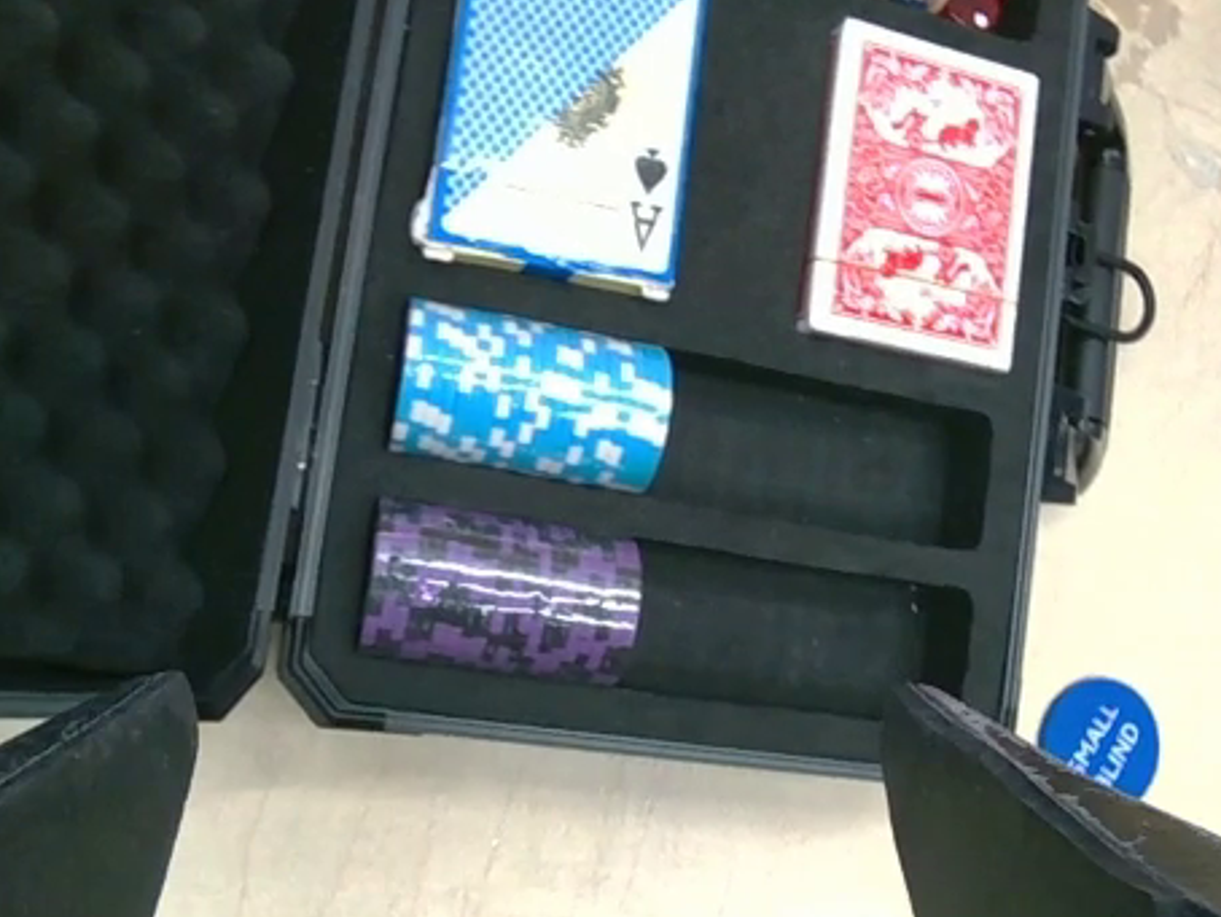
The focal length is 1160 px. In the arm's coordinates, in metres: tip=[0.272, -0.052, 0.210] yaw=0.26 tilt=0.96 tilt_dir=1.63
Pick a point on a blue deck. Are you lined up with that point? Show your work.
Blue deck: pixel (568, 100)
Spot straight below the gripper: (400, 662)
Error right in the picture ≈ 0.040 m
Error up in the picture ≈ 0.145 m
Picture right, in the arm's axes = (cos(yaw), sin(yaw)) = (cos(0.26), sin(0.26)) = (0.966, 0.257)
Picture up, in the arm's axes = (-sin(yaw), cos(yaw)) = (-0.257, 0.966)
Move = error right × picture right + error up × picture up = 0.040 × (0.966, 0.257) + 0.145 × (-0.257, 0.966) = (0.001, 0.150) m
New position = tip + move = (0.272, -0.052) + (0.001, 0.150) = (0.273, 0.098) m
Distance to move = √(0.001² + 0.150²) = 0.150 m
Lined up (within 0.02 m)? 0.150 ≥ 0.02, so no
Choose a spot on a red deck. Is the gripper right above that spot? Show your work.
Red deck: pixel (923, 189)
Spot straight below the gripper: (400, 662)
Error right in the picture ≈ 0.145 m
Error up in the picture ≈ 0.134 m
Picture right, in the arm's axes = (cos(yaw), sin(yaw)) = (cos(0.26), sin(0.26)) = (0.966, 0.257)
Picture up, in the arm's axes = (-sin(yaw), cos(yaw)) = (-0.257, 0.966)
Move = error right × picture right + error up × picture up = 0.145 × (0.966, 0.257) + 0.134 × (-0.257, 0.966) = (0.106, 0.167) m
New position = tip + move = (0.272, -0.052) + (0.106, 0.167) = (0.378, 0.115) m
Distance to move = √(0.106² + 0.167²) = 0.198 m
Lined up (within 0.02 m)? 0.198 ≥ 0.02, so no
